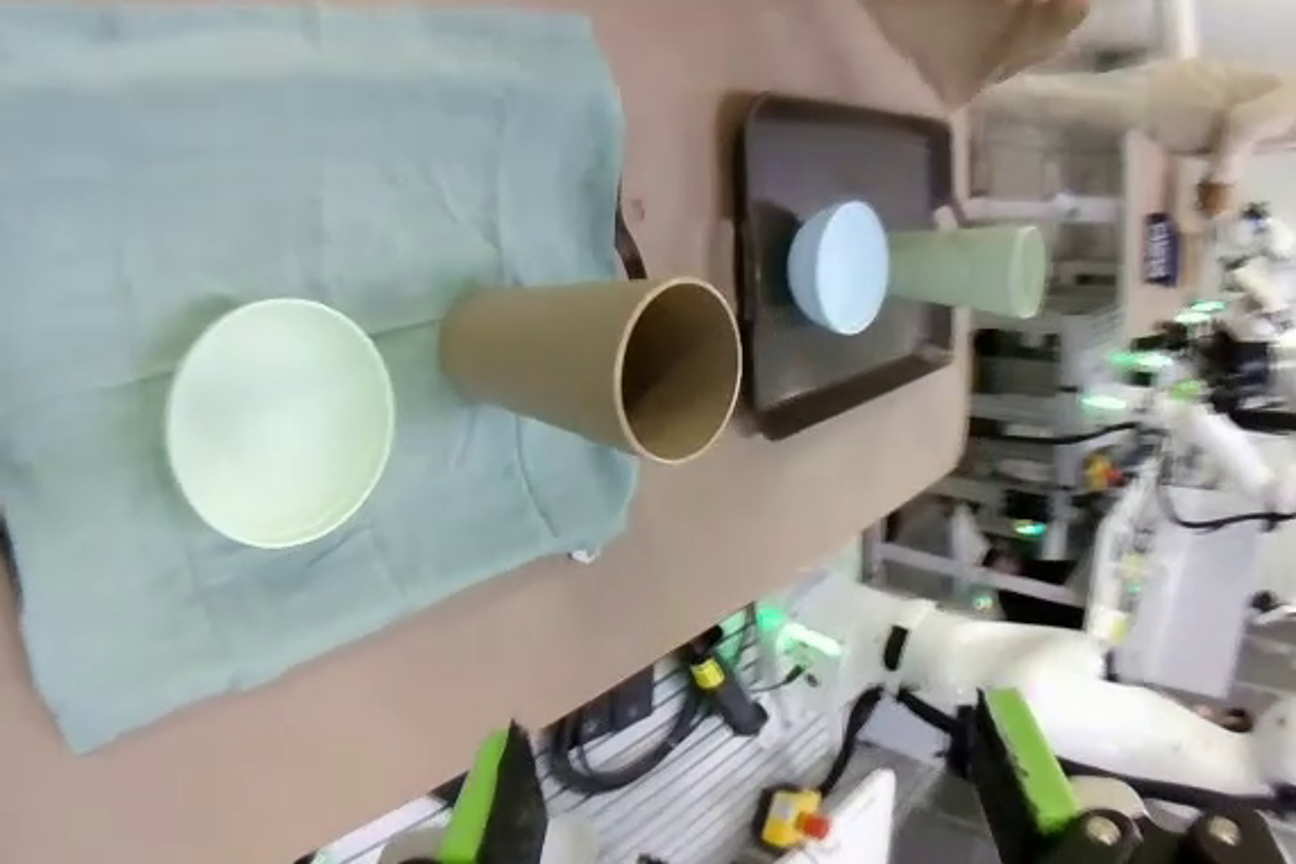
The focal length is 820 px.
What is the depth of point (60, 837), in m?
0.302
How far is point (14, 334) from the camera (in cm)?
26.3
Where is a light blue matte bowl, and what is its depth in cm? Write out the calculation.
Pixel: (840, 246)
Endpoints: (838, 205), (838, 332)
Size in pixels = 332 - 205 = 127 px
Real size: about 11.0 cm
Distance = focal length * real size / size in pixels = 820 * 11.0 / 127 = 71.0 cm
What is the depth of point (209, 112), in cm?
32.0
